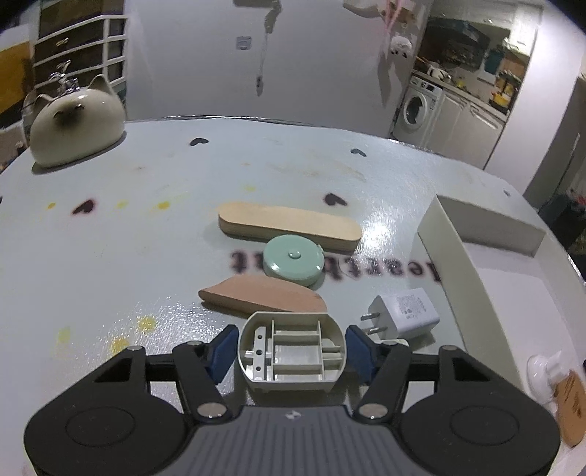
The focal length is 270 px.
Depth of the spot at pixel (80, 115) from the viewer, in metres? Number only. 0.255
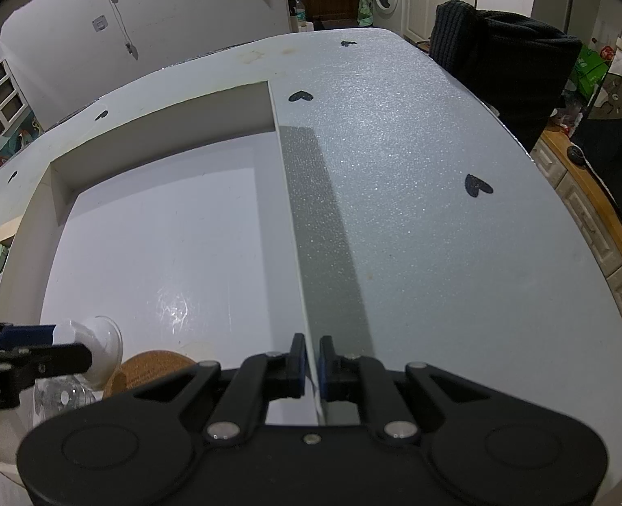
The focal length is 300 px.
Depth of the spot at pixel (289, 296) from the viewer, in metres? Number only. 0.184
